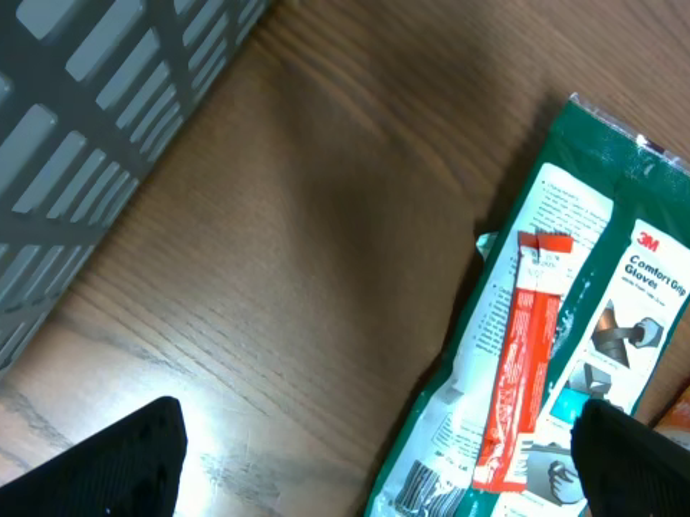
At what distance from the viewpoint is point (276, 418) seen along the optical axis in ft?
0.905

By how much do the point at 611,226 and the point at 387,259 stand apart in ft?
0.443

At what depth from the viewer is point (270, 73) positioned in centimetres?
28.3

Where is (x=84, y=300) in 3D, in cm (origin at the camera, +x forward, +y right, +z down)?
(26.2, -14.1, 2.3)

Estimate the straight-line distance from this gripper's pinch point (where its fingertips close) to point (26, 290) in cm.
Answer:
16.5

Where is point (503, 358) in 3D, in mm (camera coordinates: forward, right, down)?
(262, 91, 57)

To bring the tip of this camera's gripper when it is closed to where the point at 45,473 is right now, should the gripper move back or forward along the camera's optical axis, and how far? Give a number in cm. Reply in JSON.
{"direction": "back", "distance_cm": 2.8}

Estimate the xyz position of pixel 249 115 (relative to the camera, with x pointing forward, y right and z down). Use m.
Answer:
(0.280, -0.056, -0.085)

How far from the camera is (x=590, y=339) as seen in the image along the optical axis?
26.8 centimetres

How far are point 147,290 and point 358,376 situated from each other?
13.1 centimetres

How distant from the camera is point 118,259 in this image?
10.47 inches

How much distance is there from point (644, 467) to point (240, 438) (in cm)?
24.1

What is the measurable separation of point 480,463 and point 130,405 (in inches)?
7.93

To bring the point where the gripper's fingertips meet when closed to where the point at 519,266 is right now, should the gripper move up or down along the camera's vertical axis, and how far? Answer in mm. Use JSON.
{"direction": "up", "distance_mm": 29}

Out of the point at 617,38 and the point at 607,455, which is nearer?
the point at 607,455

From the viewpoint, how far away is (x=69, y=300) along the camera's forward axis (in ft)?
0.857

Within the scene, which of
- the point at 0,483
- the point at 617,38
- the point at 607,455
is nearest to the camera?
the point at 607,455

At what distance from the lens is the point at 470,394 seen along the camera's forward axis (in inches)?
10.45

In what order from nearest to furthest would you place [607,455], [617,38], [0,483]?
[607,455], [0,483], [617,38]

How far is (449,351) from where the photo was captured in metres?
0.277

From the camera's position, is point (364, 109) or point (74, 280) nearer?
point (74, 280)

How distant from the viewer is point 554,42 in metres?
0.314

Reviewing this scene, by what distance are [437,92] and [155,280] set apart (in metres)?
0.207

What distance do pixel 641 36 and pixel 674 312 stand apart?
203mm

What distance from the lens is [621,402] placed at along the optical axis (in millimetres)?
274

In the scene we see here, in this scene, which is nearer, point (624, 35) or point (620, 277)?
point (620, 277)

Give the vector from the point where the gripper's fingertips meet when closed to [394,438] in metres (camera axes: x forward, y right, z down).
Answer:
(0.191, 0.025, 0.078)
